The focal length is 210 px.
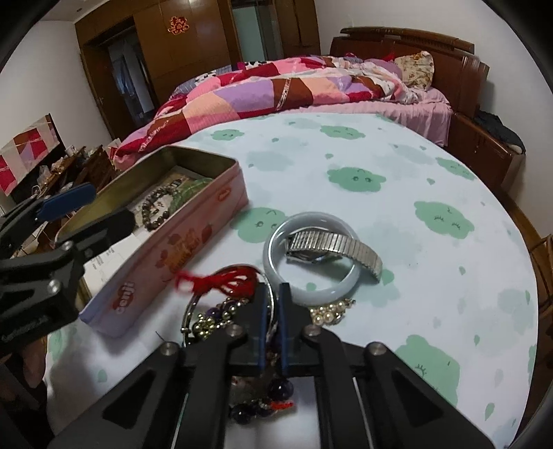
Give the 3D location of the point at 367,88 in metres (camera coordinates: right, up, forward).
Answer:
(0.528, 0.797, 0.847)

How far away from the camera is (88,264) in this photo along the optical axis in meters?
0.176

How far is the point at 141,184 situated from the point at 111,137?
3411mm

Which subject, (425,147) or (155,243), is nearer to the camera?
(155,243)

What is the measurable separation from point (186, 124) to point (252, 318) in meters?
0.879

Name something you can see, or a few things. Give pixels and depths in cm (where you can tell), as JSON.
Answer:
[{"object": "pale jade bangle", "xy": [311, 257]}, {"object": "brown bead bracelet", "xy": [156, 212]}, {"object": "silver watch", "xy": [335, 247], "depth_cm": 14.1}, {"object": "thin silver bangle", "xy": [188, 313]}, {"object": "green bangle", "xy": [188, 190]}, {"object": "open pink tin", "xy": [194, 238], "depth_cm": 17.3}]

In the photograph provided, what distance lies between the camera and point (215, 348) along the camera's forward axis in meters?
0.066

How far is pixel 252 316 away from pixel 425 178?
245 millimetres

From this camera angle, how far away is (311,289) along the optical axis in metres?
0.146

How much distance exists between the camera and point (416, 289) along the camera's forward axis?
0.126 meters

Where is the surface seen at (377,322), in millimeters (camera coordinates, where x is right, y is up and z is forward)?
(72, -58, 120)

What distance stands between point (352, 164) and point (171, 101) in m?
1.472

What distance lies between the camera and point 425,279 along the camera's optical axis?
0.423 ft

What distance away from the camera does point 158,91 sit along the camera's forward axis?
226.2 cm

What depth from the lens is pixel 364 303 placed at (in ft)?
0.429

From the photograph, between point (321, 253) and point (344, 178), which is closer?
point (321, 253)

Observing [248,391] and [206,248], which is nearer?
[248,391]

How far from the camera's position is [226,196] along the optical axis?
0.613 ft
